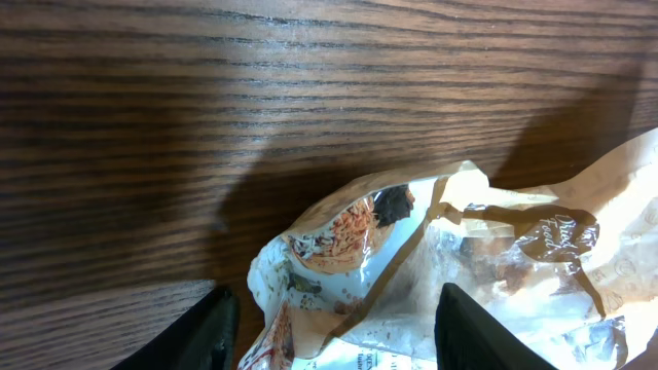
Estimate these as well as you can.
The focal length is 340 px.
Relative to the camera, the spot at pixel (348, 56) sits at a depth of 10.0 cm.
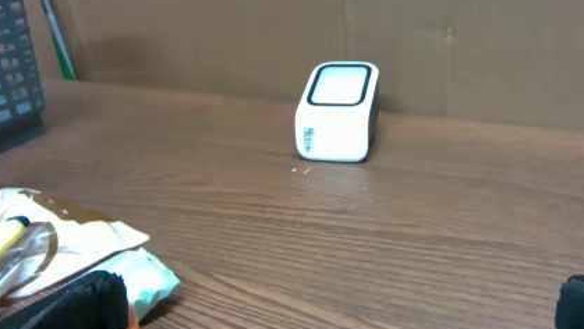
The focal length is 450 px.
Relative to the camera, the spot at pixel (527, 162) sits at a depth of 48.5 cm.
